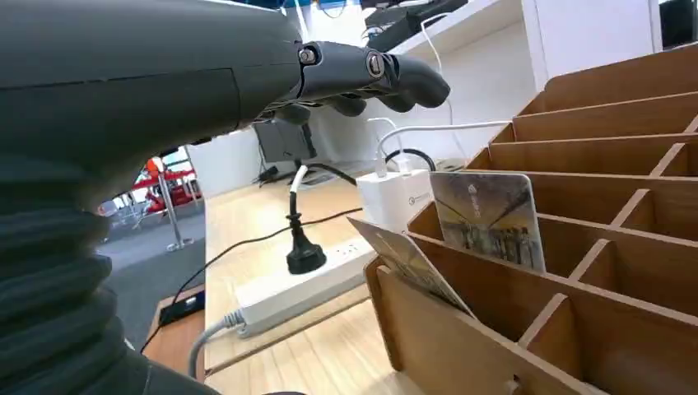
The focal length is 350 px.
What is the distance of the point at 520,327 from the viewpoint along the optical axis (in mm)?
130

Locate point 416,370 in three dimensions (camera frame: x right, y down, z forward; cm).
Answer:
(3.1, 8.7, 17.7)

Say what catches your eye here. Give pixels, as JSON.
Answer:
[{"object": "white charger", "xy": [396, 198]}, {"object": "power strip", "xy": [305, 284]}, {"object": "tilted card", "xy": [407, 259]}, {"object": "patterned card", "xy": [489, 217]}]

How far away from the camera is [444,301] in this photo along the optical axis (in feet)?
0.44

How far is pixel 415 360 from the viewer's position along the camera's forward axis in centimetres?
17.5

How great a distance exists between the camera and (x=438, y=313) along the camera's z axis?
0.441 feet

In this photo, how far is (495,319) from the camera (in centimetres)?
14.2

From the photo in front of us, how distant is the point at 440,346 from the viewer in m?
0.14

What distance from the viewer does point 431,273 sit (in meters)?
0.12

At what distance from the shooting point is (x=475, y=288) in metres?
0.15
